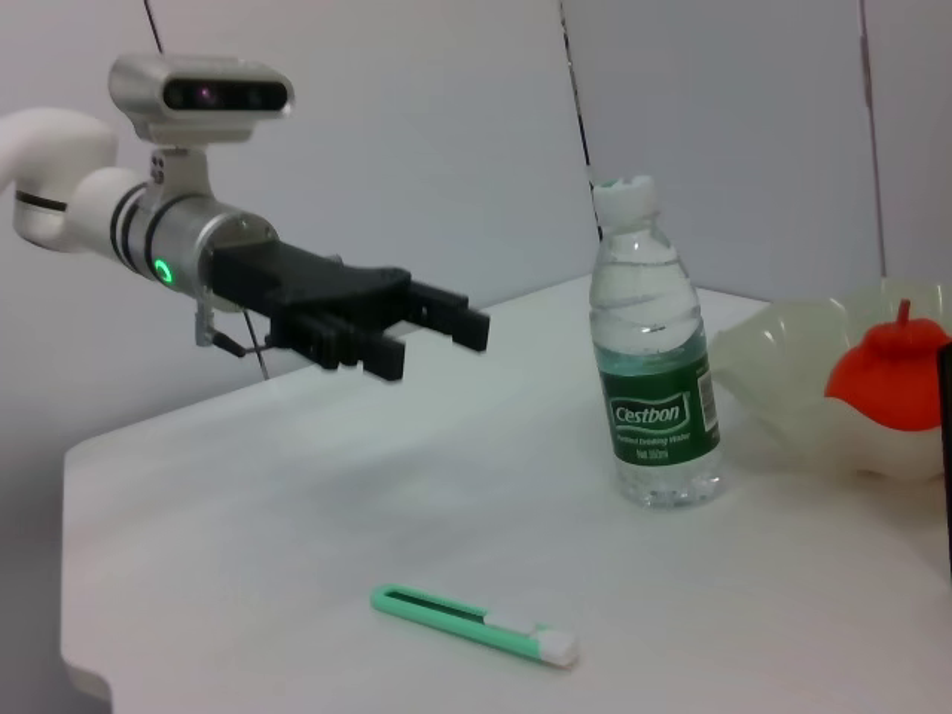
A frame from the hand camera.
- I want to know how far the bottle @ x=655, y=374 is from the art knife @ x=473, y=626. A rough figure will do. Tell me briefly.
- I'd say 16 centimeters.
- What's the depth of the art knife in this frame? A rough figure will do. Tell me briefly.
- Approximately 42 centimeters.
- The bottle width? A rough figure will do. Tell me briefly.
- Approximately 6 centimeters.
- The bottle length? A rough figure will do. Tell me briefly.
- Maybe 18 centimeters.
